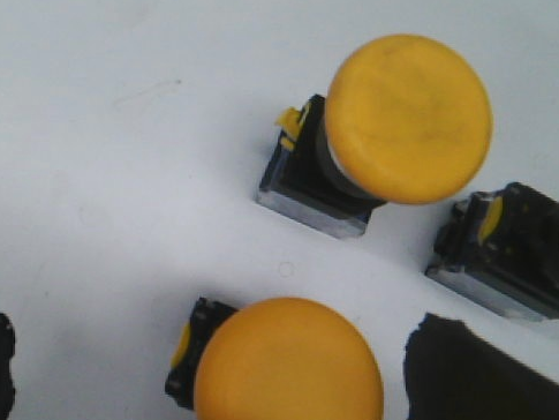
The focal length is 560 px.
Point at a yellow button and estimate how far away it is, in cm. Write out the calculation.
Pixel: (288, 384)
Edges: (195, 398), (382, 398)
Size in pixels = 382 − 195 = 187 px
Actual size ≈ 3.8 cm
Depth = focal length × actual size / size in pixels = 560 × 3.8 / 187 = 11.4 cm
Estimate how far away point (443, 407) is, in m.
0.094
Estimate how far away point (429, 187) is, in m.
0.124
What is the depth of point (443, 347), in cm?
9.6
